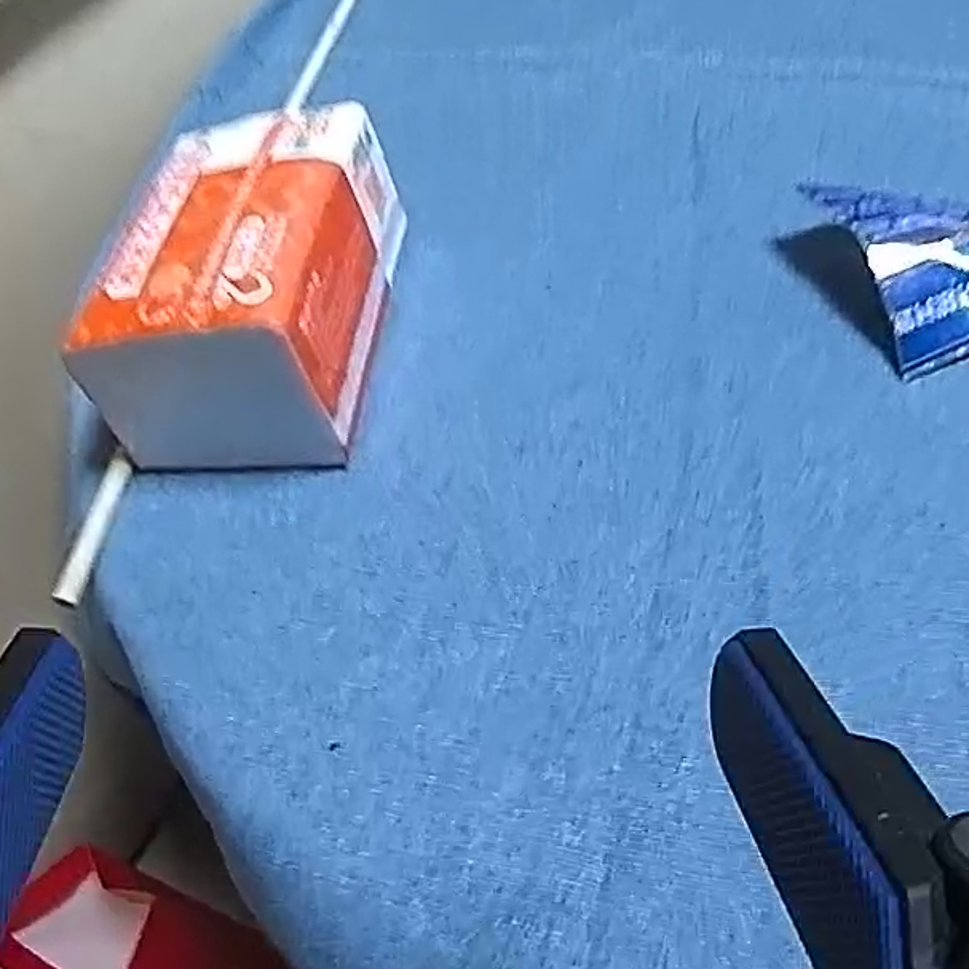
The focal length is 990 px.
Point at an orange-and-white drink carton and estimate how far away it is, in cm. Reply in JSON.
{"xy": [219, 344], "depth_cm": 29.6}
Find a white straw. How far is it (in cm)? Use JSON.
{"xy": [122, 473], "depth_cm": 35.7}
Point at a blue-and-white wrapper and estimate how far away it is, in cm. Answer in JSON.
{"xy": [965, 278], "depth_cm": 28.3}
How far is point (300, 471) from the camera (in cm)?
33.5
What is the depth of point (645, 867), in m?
0.211
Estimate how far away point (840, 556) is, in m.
0.252
